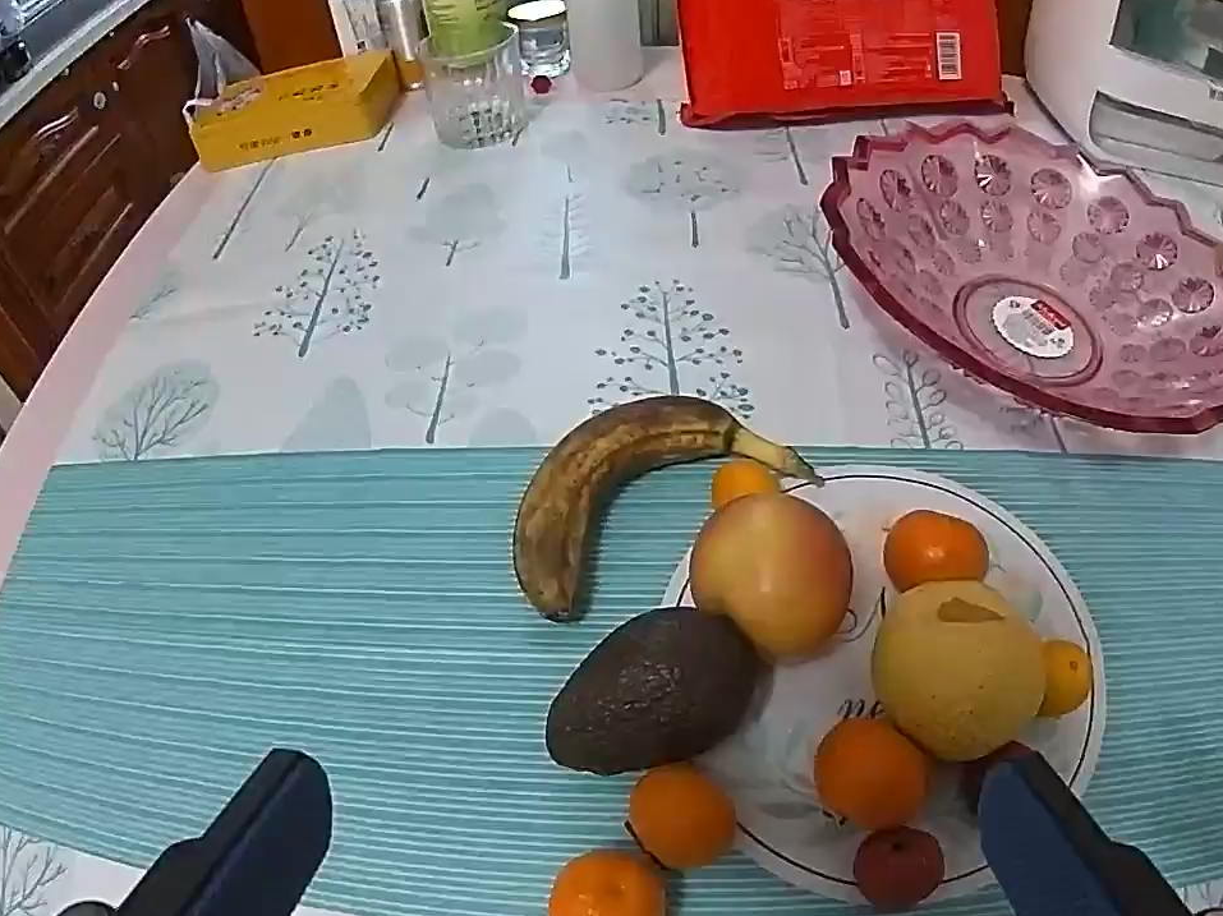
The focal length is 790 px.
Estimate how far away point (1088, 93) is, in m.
0.49
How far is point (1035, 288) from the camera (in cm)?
44.5
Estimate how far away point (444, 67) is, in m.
0.50
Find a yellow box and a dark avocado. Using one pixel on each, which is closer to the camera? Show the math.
Yellow box: at (341, 101), depth: about 55.3 cm
Dark avocado: at (667, 684), depth: about 27.2 cm
Depths: 27.2 < 55.3
Closer: dark avocado
